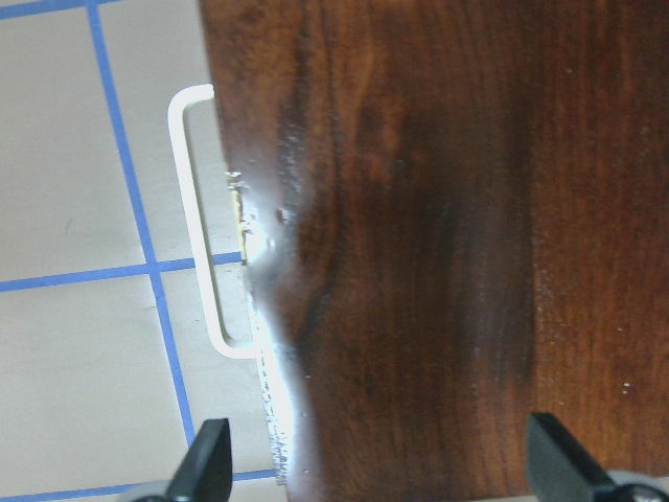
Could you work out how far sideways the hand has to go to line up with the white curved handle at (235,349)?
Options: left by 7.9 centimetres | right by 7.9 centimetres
left by 7.9 centimetres
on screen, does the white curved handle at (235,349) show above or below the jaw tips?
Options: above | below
above
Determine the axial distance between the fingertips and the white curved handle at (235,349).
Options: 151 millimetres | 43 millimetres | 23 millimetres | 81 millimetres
151 millimetres
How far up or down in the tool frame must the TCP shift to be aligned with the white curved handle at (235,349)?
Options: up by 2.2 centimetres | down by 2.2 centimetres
down by 2.2 centimetres
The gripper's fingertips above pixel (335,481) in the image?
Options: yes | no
yes
